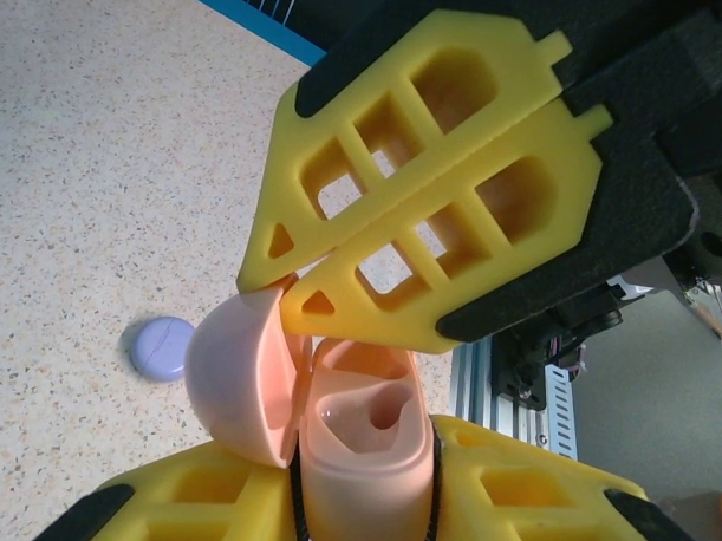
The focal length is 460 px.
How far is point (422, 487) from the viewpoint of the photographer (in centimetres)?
6.2

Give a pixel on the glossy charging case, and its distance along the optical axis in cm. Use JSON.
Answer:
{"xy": [361, 424], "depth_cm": 7.5}

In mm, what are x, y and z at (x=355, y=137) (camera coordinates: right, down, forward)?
(-1, -21, 71)

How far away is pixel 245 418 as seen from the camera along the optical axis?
65 millimetres

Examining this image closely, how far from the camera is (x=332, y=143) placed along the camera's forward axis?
0.07 m

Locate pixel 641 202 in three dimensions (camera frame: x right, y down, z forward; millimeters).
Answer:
(37, -9, 61)

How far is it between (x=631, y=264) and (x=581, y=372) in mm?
575

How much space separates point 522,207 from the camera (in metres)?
0.07

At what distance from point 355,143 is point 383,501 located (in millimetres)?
51

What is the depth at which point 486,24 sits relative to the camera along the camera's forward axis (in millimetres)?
61

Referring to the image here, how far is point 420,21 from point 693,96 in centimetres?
3.6

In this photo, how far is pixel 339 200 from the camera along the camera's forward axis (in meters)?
0.52

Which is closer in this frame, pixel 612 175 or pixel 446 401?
pixel 612 175

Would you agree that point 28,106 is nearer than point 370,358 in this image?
No

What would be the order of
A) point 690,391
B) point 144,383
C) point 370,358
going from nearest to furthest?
point 370,358 → point 144,383 → point 690,391

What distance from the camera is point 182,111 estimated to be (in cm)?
47.4

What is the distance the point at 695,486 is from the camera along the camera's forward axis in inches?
22.34

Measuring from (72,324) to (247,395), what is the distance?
1.082 feet
